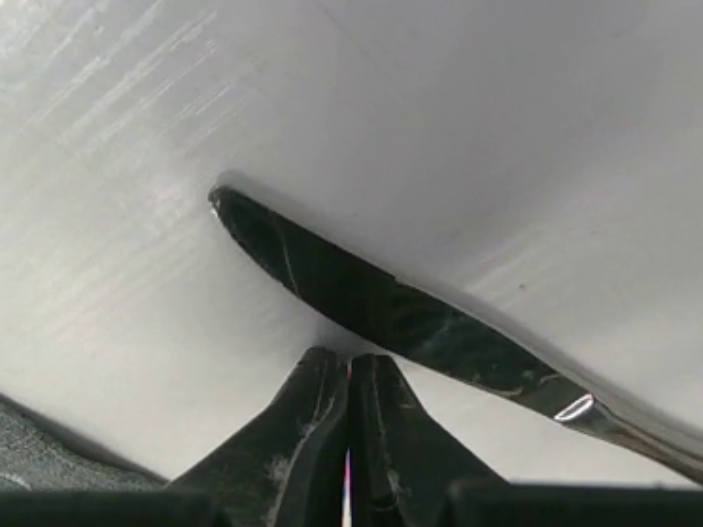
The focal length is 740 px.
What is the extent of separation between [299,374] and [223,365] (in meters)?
0.028

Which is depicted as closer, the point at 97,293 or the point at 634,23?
the point at 634,23

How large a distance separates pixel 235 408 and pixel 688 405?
103mm

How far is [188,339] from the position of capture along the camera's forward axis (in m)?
0.143

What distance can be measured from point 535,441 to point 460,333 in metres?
0.045

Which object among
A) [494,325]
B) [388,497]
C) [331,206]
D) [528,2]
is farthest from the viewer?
[494,325]

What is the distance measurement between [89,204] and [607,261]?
0.093 m

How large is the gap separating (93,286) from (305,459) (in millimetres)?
64

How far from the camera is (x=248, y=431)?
98 mm

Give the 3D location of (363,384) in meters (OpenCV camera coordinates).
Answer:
(0.002, 0.020, 0.122)

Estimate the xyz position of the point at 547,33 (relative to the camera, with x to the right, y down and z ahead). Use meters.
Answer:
(0.029, -0.034, 0.108)

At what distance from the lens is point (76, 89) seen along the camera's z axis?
10.9 cm

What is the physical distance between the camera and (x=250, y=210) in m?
0.124

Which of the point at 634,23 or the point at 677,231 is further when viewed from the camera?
the point at 677,231

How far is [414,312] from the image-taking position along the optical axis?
0.142 m

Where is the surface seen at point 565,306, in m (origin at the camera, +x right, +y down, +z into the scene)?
(0.042, 0.009, 0.145)

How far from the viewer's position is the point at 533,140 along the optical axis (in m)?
0.120

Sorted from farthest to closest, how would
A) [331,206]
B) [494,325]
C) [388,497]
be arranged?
[494,325] → [331,206] → [388,497]

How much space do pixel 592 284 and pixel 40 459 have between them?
0.123 m

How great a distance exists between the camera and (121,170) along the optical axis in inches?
4.64

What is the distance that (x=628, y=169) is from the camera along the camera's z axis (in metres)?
0.125

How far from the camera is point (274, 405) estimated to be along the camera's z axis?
0.110m
